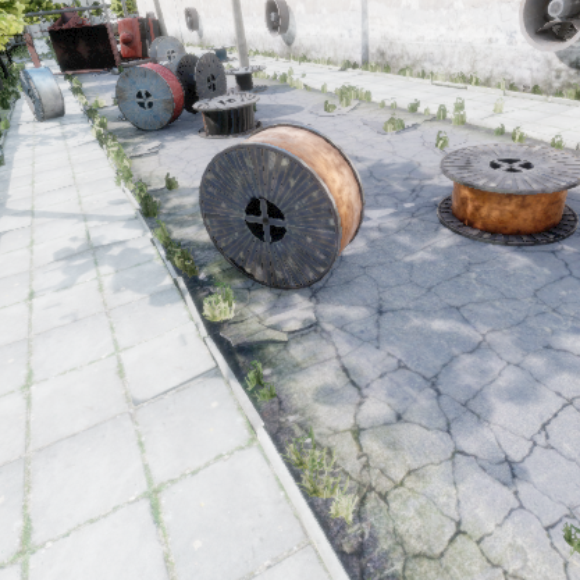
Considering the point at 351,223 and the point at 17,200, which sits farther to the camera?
the point at 17,200

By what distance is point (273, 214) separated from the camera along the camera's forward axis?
20.8 ft

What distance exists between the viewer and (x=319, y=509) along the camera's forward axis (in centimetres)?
377

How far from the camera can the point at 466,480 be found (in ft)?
12.7

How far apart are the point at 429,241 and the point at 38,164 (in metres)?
11.4

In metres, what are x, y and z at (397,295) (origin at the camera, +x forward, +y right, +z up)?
(5.92, 1.39, -0.04)

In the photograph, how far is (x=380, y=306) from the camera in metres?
5.77

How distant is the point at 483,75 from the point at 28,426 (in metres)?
16.6

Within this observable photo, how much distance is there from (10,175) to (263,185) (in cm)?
1008

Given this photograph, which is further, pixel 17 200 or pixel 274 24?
pixel 274 24

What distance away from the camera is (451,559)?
3416 mm

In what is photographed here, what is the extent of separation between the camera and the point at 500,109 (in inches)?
475

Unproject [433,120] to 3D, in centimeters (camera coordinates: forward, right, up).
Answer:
(1235, 407, 488)

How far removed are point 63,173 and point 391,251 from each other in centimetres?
945

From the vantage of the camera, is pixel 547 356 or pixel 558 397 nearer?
pixel 558 397

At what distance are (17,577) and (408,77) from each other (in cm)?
1862

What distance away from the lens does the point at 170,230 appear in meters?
8.13

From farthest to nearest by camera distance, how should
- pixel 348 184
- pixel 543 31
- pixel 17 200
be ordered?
1. pixel 543 31
2. pixel 17 200
3. pixel 348 184

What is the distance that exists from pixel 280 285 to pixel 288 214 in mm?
1149

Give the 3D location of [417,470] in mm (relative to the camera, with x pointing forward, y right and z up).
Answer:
(3967, 1063, -1483)

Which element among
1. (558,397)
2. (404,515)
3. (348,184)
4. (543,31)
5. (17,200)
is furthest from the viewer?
(543,31)

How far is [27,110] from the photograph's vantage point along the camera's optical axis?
20.4 metres

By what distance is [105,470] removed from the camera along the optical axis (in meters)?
4.21
